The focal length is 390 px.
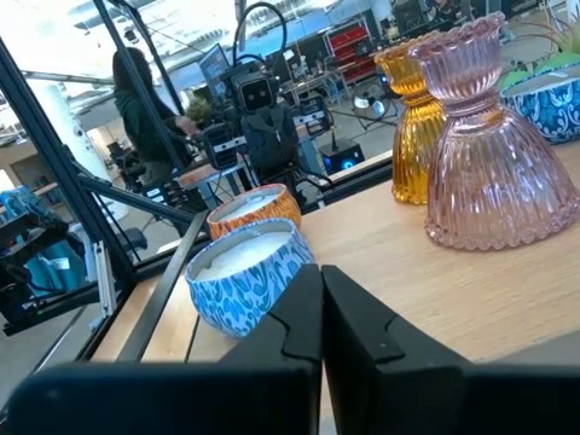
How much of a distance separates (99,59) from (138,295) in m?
3.67

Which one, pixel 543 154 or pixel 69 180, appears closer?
pixel 543 154

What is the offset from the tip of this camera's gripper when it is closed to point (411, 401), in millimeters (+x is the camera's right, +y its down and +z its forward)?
(6, 5, -61)

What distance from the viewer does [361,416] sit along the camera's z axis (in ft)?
0.22

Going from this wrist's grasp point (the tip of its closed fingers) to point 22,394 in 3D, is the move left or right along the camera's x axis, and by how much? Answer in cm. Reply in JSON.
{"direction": "left", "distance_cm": 3.3}

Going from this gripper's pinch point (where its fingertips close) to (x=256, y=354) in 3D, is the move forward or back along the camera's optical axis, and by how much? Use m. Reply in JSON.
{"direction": "back", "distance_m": 0.049}

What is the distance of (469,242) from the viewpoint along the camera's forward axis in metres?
0.18

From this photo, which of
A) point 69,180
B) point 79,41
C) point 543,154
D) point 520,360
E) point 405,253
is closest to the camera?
point 520,360

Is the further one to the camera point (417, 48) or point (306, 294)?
point (417, 48)

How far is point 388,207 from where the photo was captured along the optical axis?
0.26 m

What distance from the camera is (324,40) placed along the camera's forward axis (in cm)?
361.3

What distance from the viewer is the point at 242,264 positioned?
19.3 centimetres

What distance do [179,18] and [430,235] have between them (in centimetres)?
416.7

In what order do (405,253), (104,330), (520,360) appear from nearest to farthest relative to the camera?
1. (520,360)
2. (405,253)
3. (104,330)

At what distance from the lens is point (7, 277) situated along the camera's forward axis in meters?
0.78

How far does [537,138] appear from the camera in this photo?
0.17 m

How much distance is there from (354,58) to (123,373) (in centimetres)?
398.6

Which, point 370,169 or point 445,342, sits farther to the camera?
point 370,169

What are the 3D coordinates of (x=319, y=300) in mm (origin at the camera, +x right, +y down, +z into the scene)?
(6, 17, 82)

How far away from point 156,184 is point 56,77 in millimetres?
2393

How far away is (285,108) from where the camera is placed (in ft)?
1.90

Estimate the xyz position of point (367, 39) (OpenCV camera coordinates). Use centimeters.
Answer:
(71.7, -164.3, 360.6)

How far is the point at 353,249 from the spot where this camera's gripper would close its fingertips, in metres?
0.12

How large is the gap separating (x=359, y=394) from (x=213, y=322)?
11.6 centimetres

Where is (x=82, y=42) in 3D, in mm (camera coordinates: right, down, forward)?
(-1914, -1612, 3570)

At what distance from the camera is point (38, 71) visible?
3482mm

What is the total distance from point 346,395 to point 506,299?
0.308 feet
